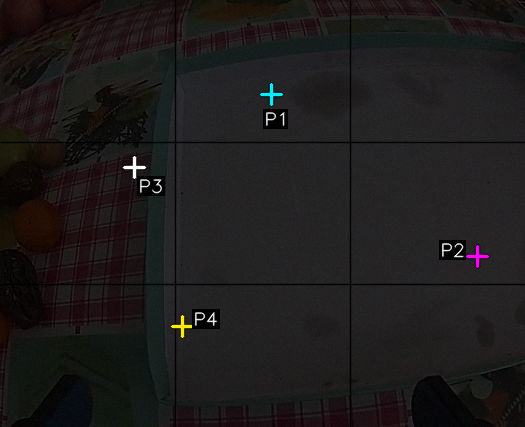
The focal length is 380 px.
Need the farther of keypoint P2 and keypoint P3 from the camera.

Keypoint P3.

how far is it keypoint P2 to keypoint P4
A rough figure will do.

17 centimeters.

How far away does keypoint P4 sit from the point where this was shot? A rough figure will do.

19 centimeters.

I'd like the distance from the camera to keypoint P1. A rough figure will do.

26 centimeters.

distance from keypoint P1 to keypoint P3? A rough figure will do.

11 centimeters.

